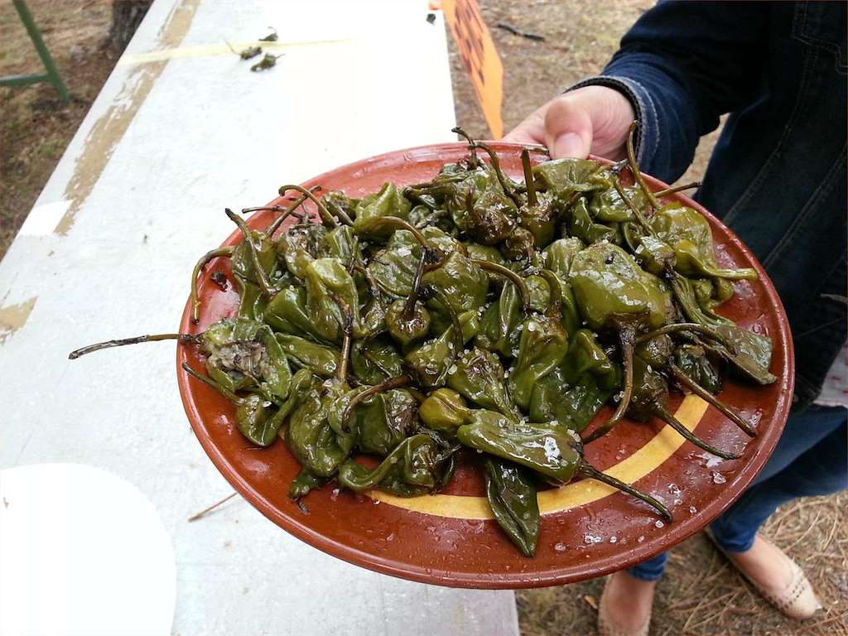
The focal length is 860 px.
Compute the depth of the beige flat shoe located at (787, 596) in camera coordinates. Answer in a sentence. It's roughly 115.2 cm from the lens.
